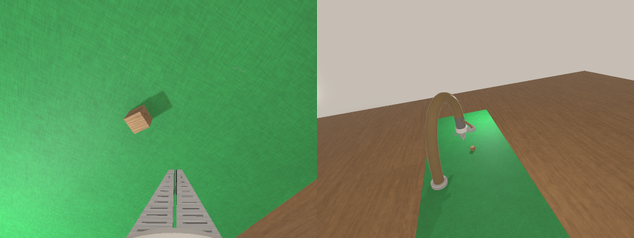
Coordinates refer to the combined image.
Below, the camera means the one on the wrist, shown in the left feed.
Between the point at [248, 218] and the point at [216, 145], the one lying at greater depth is the point at [248, 218].
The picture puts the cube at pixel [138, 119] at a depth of twenty-one centimetres.
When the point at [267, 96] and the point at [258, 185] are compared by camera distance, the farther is the point at [258, 185].
